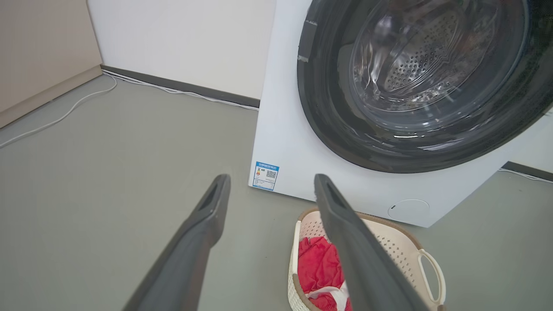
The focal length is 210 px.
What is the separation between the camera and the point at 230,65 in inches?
40.05

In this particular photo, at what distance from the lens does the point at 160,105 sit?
3.231 ft

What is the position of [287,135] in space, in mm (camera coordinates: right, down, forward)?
(30, -34, 520)

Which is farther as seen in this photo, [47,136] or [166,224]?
[47,136]

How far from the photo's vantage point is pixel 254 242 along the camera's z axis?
0.559m

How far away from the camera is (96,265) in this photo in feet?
1.511

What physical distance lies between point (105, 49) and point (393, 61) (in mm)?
1312

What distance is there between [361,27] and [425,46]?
5.25 inches

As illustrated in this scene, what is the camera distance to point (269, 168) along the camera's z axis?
604 millimetres

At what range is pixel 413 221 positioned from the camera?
0.654 metres

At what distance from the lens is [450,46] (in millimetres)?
373

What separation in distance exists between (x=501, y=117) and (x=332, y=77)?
34.8cm

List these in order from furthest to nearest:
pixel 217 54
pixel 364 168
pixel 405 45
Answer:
pixel 217 54 > pixel 364 168 > pixel 405 45

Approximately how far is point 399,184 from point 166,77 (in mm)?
1169

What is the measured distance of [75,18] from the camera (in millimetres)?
845

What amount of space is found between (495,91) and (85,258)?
0.938m

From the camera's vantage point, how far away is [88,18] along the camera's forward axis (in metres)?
0.909

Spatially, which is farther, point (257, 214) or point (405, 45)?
point (257, 214)

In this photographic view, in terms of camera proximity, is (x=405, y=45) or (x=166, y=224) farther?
(x=166, y=224)

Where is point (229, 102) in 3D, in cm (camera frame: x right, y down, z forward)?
(-24.1, -24.9, 110.1)

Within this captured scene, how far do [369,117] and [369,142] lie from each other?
0.191ft

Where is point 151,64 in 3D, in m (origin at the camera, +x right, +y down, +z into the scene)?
(-0.637, -0.441, 1.073)

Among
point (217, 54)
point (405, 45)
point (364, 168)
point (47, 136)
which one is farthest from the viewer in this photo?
point (217, 54)
